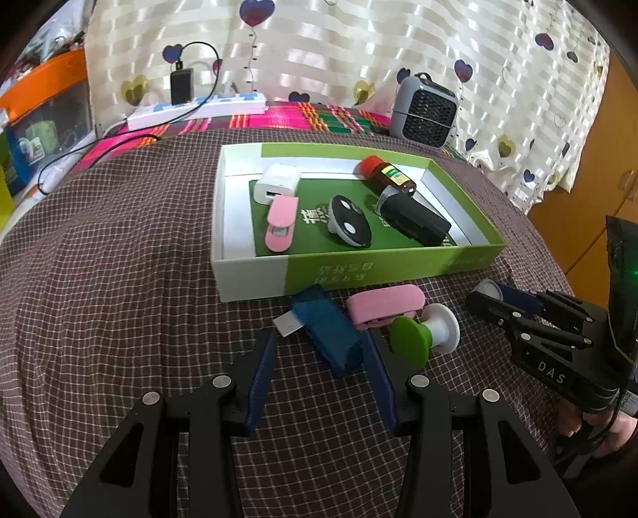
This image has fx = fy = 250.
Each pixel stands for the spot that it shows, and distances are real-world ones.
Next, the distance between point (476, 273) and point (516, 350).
108 mm.
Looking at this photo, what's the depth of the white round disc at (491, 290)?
166 mm.
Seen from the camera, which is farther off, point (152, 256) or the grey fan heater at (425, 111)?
The grey fan heater at (425, 111).
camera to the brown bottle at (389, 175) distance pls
214 mm.
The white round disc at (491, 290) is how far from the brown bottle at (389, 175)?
139 mm.
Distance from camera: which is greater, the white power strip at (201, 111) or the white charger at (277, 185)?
The white power strip.
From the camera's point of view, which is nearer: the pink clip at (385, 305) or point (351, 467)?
Point (351, 467).
